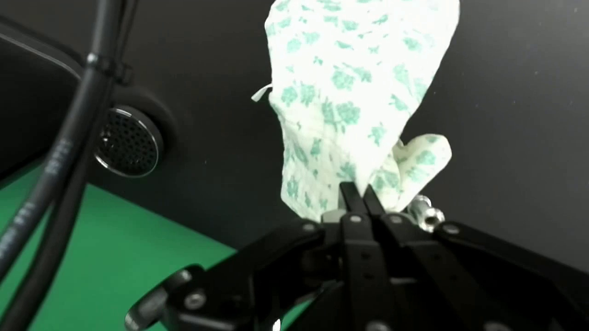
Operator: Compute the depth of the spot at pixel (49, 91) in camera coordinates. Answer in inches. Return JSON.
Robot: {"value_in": 14.5}
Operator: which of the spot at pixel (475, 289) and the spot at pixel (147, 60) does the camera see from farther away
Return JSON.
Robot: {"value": "spot at pixel (147, 60)"}
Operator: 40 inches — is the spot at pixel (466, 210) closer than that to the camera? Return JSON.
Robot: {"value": true}
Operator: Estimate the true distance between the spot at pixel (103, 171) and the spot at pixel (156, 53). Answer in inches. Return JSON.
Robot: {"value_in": 8.0}
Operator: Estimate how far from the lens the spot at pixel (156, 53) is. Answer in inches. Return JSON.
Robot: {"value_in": 14.7}
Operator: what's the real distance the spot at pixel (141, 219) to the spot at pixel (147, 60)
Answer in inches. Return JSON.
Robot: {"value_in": 9.1}
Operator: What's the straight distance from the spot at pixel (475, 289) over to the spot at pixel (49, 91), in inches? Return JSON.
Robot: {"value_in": 17.3}
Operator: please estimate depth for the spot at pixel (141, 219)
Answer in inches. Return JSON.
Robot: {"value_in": 19.2}
